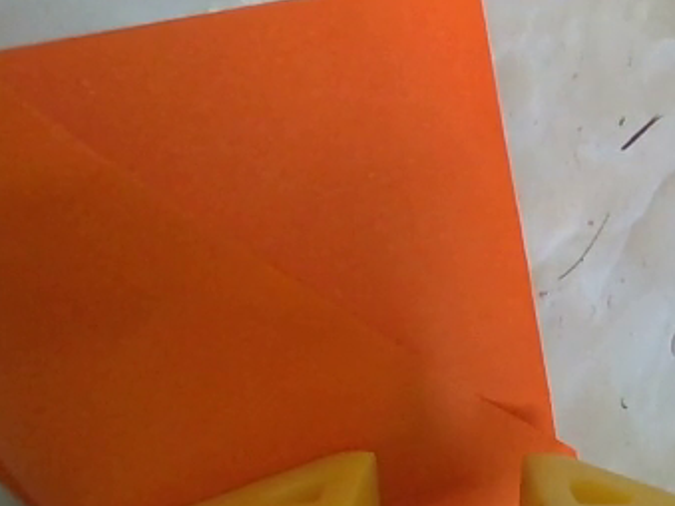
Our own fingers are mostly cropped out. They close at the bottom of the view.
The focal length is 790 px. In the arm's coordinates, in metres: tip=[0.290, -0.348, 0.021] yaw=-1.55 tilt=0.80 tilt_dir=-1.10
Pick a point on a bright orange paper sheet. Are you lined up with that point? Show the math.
Bright orange paper sheet: at (50, 238)
Going straight down, the gripper lands at: (428, 478)
Gap right in the image: about -0.040 m
Gap up in the image: about 0.034 m
Image right, in the arm's axes = (cos(yaw), sin(yaw)) = (cos(-1.55), sin(-1.55)) = (0.021, -1.000)
Image up, in the arm's axes = (-sin(yaw), cos(yaw)) = (1.000, 0.021)
Move = gap right * image right + gap up * image up = -0.040 * (0.021, -1.000) + 0.034 * (1.000, 0.021) = (0.033, 0.041) m
Goal = tip + move = (0.290, -0.348) + (0.033, 0.041) = (0.323, -0.307) m
Distance to move = sqrt(0.033^2 + 0.041^2) = 0.053 m
Lined up (within 0.02 m)? 0.053 >= 0.02, so no
